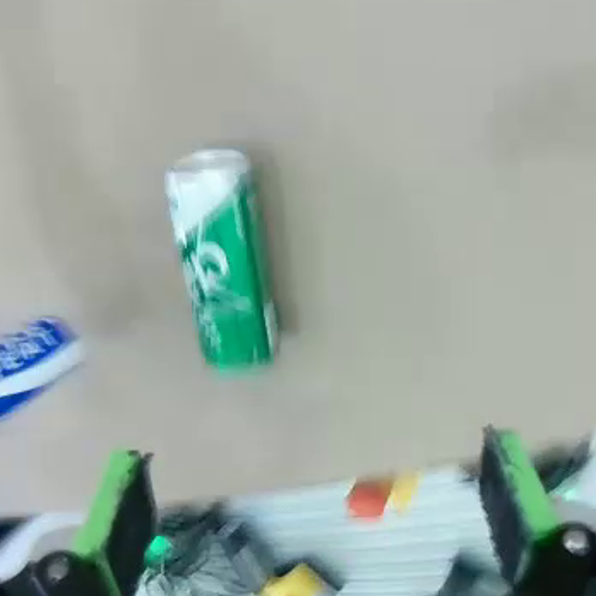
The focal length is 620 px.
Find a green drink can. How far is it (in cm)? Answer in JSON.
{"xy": [209, 185], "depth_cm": 33.2}
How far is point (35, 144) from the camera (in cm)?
43.7
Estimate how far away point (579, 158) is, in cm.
28.6
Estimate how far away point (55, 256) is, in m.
0.489
